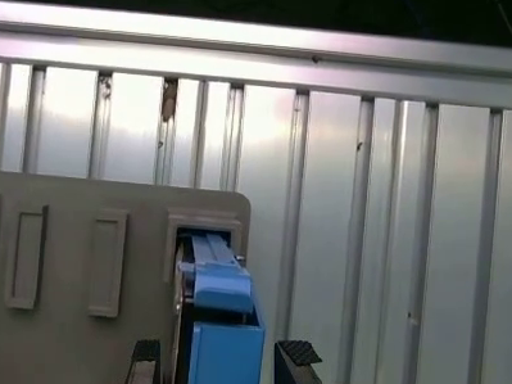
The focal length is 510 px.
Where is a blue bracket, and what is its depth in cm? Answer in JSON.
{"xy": [227, 340], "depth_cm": 14.5}
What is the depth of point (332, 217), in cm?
30.6
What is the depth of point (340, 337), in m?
0.305
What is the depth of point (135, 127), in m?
0.306
